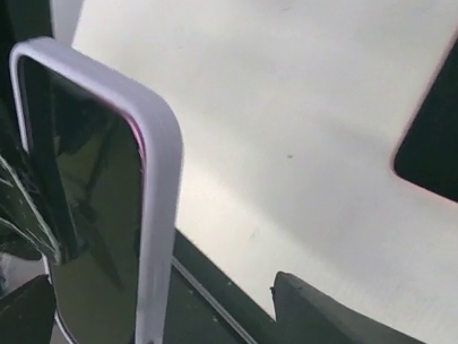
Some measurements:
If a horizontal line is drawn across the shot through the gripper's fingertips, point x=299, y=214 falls above it.
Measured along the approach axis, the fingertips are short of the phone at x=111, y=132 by 1.0 centimetres.
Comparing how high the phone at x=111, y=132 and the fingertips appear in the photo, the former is higher.
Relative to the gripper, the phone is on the left.
